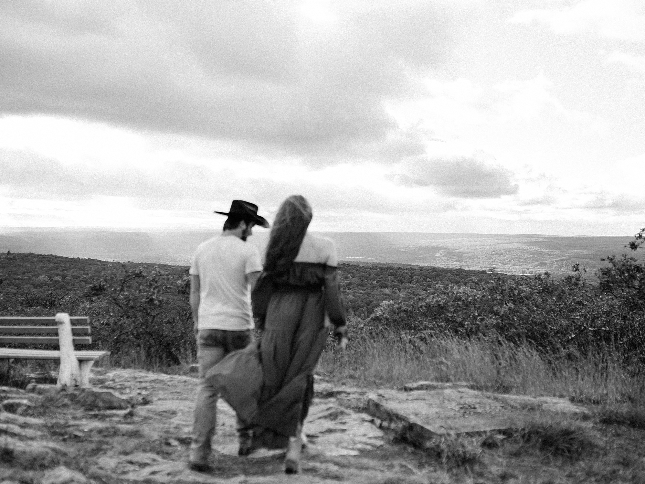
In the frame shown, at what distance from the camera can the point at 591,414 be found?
5.74 meters

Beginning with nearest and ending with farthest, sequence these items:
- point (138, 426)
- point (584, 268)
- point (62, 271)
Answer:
point (138, 426), point (584, 268), point (62, 271)

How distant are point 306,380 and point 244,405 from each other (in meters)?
0.47

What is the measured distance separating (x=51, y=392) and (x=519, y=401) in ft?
15.8

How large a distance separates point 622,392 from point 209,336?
179 inches

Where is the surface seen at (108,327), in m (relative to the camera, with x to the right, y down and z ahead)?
(-4.51, 1.79, 12.71)

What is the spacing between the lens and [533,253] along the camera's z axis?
27562 mm

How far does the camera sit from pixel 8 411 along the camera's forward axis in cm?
563

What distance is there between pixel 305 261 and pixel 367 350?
207 inches

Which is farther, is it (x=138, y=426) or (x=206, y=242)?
(x=138, y=426)

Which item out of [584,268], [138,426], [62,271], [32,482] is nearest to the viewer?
[32,482]

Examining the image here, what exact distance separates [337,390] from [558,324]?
5984mm

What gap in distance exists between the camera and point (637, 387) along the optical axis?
21.3ft

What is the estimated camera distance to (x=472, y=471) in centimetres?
456

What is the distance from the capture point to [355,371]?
8.06m

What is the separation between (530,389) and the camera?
22.2 ft

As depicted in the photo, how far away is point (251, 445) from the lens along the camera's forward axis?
4527 mm

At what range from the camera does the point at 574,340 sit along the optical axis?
10.7 metres

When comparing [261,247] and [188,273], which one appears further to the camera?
[188,273]

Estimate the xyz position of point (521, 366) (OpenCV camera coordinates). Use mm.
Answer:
(2471, 1547, 7495)

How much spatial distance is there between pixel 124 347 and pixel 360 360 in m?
5.63

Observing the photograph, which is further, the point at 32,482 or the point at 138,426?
the point at 138,426

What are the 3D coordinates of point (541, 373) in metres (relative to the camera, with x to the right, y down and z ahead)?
(2.63, 1.58, 7.23)
